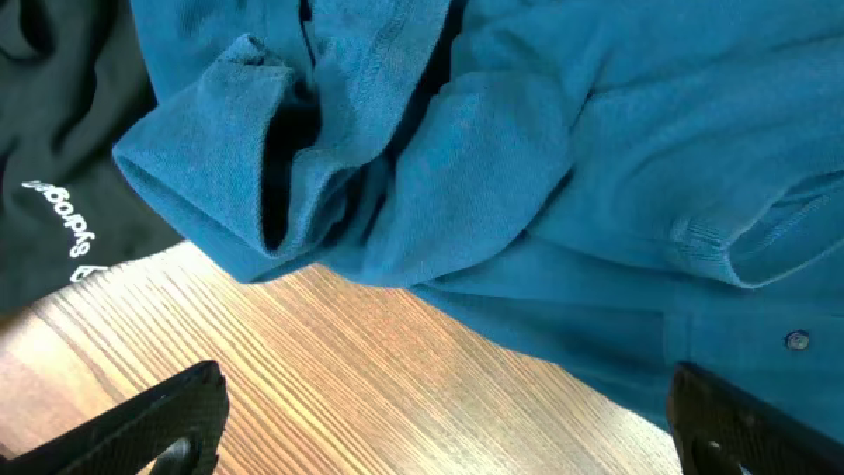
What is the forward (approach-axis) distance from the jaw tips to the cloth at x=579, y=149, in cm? Approx. 14.4 cm.
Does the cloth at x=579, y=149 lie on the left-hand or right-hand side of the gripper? Right.
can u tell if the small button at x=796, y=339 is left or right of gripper Right.
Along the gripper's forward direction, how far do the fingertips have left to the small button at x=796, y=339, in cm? Approx. 11.3 cm.
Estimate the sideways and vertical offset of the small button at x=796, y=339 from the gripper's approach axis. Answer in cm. 18.0 cm to the right, 8.5 cm down.
